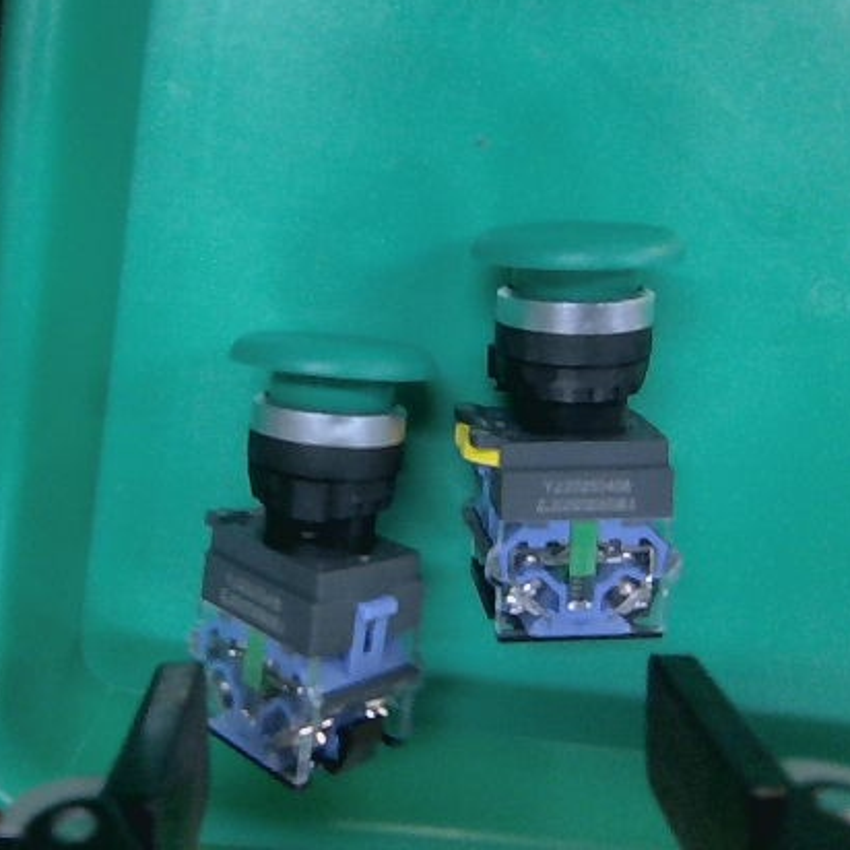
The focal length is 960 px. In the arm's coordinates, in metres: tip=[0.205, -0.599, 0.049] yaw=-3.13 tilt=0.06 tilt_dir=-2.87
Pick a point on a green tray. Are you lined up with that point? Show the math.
Green tray: pixel (287, 77)
Where the gripper would land: (405, 634)
Gap right in the picture ≈ -0.020 m
Gap up in the picture ≈ 0.110 m
Picture right, in the arm's axes = (cos(yaw), sin(yaw)) = (cos(-3.13), sin(-3.13)) = (-1.000, -0.012)
Picture up, in the arm's axes = (-sin(yaw), cos(yaw)) = (0.012, -1.000)
Move = gap right × picture right + gap up × picture up = -0.020 × (-1.000, -0.012) + 0.110 × (0.012, -1.000) = (0.021, -0.110) m
Goal = tip + move = (0.205, -0.599) + (0.021, -0.110) = (0.226, -0.709) m
Length of the move = √(0.021² + (-0.110)²) = 0.112 m
Lined up (within 0.02 m)? 0.112 ≥ 0.02, so no
